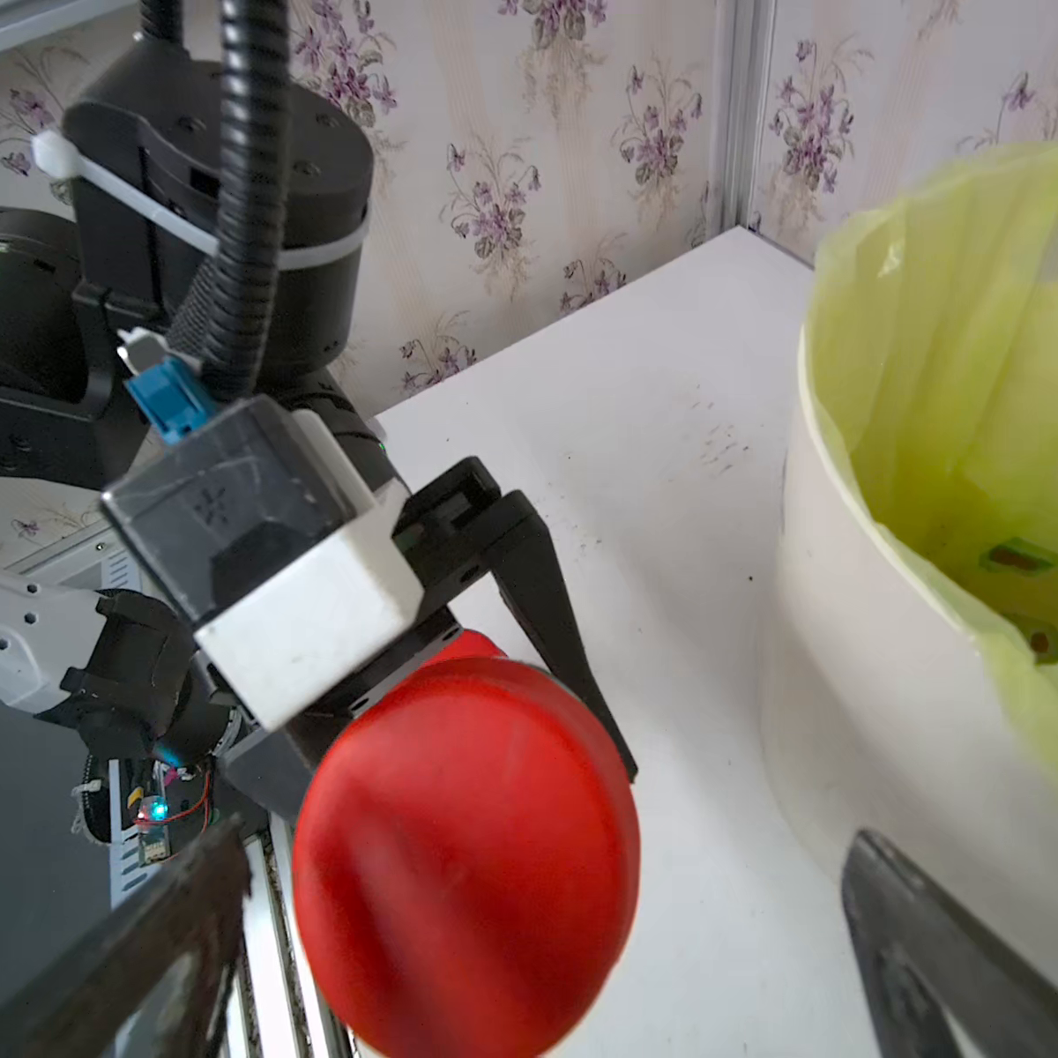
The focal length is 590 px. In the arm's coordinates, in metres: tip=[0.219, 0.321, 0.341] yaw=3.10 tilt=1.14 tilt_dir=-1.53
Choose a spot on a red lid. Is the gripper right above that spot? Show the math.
Red lid: pixel (469, 846)
Going straight down, the gripper lands at: (556, 883)
Error right in the image ~ -0.016 m
Error up in the image ~ 0.005 m
Image right, in the arm's axes = (cos(yaw), sin(yaw)) = (cos(3.10), sin(3.10)) = (-0.999, 0.042)
Image up, in the arm's axes = (-sin(yaw), cos(yaw)) = (-0.042, -0.999)
Move = error right * image right + error up * image up = -0.016 * (-0.999, 0.042) + 0.005 * (-0.042, -0.999) = (0.016, -0.006) m
New position = tip + move = (0.219, 0.321) + (0.016, -0.006) = (0.235, 0.315) m
Distance to move = sqrt(0.016**2 + (-0.006)**2) = 0.017 m
Lined up (within 0.02 m)? 0.017 < 0.02, so yes
